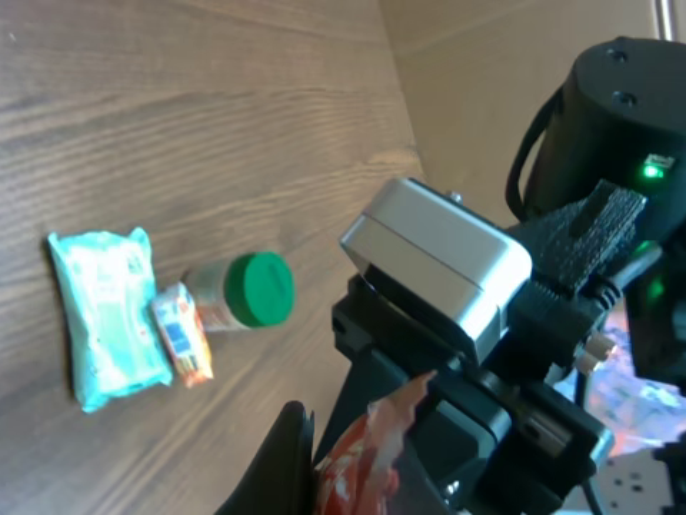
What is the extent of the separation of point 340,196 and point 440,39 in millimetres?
408

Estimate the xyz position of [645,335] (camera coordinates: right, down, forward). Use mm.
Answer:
(130, 33, 202)

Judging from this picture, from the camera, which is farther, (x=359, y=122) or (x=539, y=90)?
(x=539, y=90)

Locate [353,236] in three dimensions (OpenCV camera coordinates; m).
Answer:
(0.003, -0.005, 0.119)

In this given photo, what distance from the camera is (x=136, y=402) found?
0.37 m

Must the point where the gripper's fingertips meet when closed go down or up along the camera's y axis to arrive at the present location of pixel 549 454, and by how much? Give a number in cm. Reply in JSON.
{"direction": "down", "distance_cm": 3.0}

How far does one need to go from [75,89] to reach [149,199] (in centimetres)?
10.4

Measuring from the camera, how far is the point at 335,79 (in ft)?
2.40

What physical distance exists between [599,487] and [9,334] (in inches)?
18.40

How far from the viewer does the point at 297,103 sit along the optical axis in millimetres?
634

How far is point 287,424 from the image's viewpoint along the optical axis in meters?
0.08

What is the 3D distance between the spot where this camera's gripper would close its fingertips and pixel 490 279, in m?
0.05

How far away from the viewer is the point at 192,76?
0.48 meters

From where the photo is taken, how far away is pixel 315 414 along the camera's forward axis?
0.56m

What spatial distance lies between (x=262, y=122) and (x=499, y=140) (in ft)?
1.68

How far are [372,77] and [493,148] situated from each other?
0.27 metres

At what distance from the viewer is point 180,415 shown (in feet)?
1.32

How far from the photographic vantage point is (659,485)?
36.6cm

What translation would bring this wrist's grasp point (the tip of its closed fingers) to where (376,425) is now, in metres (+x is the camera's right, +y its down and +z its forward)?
(0.010, -0.006, -0.019)

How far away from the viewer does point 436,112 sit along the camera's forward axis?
91.4 centimetres

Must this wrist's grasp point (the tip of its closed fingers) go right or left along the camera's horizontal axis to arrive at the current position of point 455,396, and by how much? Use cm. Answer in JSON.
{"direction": "right", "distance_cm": 3.9}

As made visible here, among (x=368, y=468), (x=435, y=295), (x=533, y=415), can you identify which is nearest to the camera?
(x=368, y=468)

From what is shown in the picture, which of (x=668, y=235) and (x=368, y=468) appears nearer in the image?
(x=368, y=468)

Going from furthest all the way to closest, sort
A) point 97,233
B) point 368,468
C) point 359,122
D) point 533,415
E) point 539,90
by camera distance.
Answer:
point 539,90 > point 359,122 > point 97,233 > point 533,415 > point 368,468

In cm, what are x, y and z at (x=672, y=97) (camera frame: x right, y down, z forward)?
(10.3, -5.0, 14.8)

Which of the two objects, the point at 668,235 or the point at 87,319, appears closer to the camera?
the point at 668,235

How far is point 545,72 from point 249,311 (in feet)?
2.35
